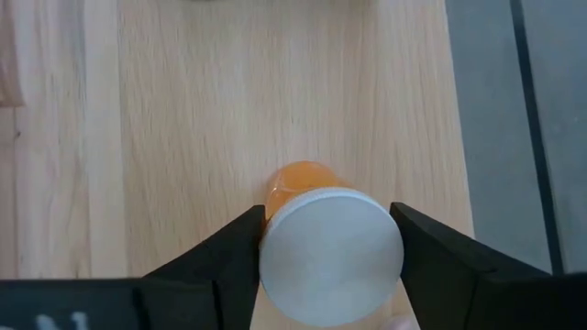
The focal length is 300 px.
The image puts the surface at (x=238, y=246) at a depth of 0.076 m.
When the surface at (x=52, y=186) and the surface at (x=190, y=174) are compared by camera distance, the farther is the surface at (x=52, y=186).
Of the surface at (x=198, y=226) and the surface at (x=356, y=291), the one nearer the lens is the surface at (x=356, y=291).
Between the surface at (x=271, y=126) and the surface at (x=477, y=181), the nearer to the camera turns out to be the surface at (x=271, y=126).
